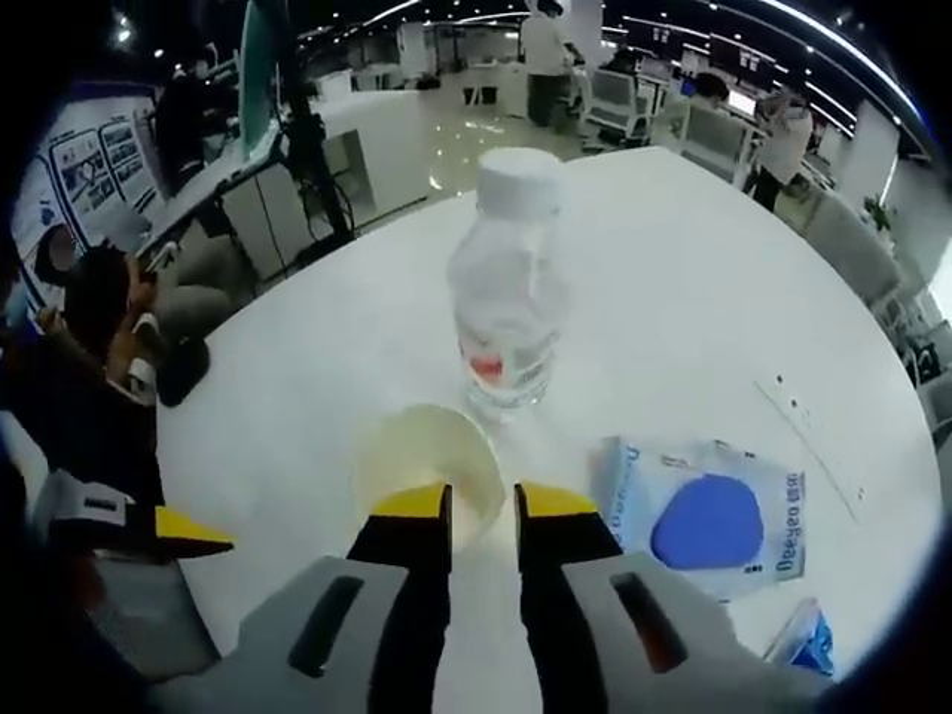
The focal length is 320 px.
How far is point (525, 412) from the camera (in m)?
0.228
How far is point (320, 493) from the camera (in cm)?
19.5
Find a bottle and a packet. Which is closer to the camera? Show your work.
Bottle: pixel (510, 307), depth ≈ 12.9 cm
Packet: pixel (710, 519), depth ≈ 15.4 cm
Depths: 12.9 < 15.4
Closer to the camera: bottle
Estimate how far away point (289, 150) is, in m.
0.400
